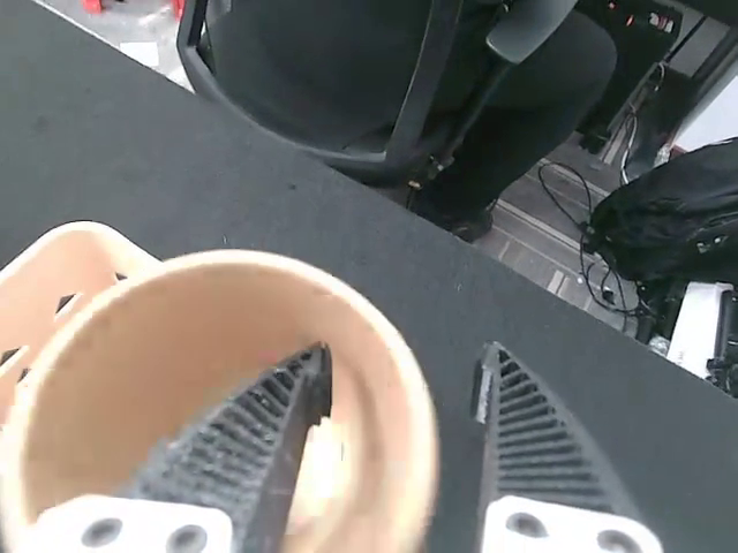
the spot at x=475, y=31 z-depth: 54.5 centimetres
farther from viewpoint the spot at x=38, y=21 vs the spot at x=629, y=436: the spot at x=38, y=21
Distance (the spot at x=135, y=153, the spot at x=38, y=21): 17.4 centimetres
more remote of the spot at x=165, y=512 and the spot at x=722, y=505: the spot at x=722, y=505
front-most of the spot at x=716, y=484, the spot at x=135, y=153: the spot at x=716, y=484
